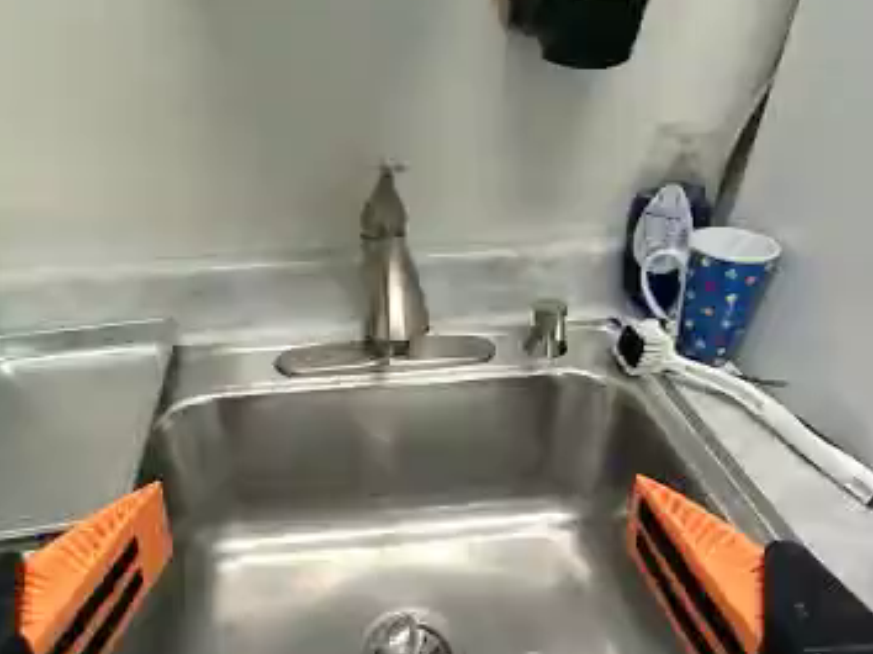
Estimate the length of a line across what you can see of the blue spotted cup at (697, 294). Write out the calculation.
True size: about 13.2 cm
Edge pixels: (676, 340), (728, 228)
Size in the image = sqrt((728 - 676)^2 + (340 - 228)^2) = 123 px
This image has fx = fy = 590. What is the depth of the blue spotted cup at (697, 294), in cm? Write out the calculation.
Depth = focal length * true size / size in the image = 590 * 13.2 / 123 = 63.3 cm
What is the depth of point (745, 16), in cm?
63.0
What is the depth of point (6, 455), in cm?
59.1
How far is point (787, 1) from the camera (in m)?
0.622
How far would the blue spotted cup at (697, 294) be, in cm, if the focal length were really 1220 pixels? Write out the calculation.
Depth = focal length * true size / size in the image = 1220 * 13.2 / 123 = 130.9 cm
